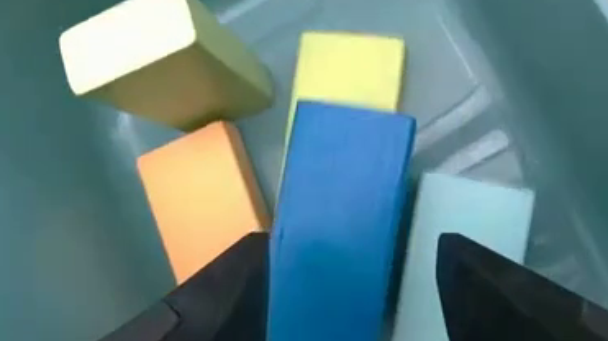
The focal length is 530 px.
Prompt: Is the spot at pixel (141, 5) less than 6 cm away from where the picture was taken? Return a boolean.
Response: false

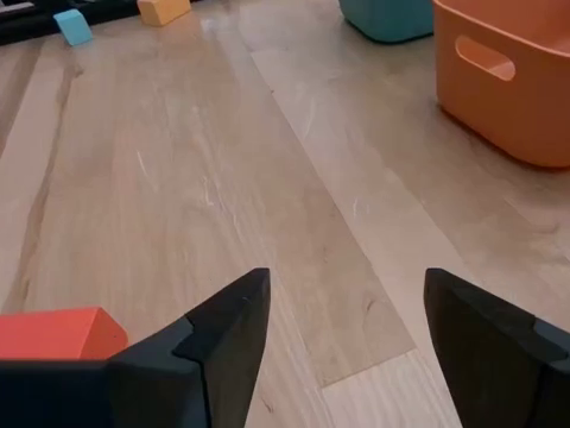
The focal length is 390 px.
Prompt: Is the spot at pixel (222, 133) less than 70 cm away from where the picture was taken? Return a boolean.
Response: true

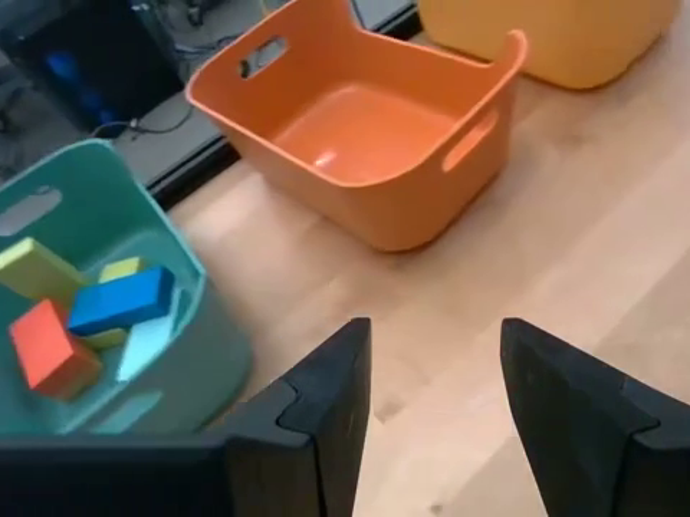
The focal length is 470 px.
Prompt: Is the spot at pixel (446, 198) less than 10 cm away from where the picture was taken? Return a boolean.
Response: false

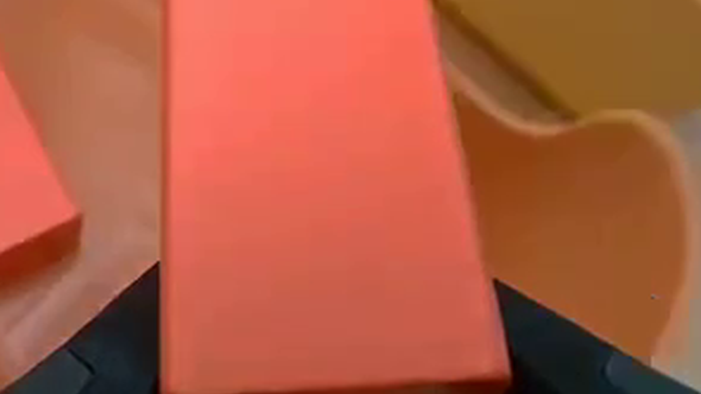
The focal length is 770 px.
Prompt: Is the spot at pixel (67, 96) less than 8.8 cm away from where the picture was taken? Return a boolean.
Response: false

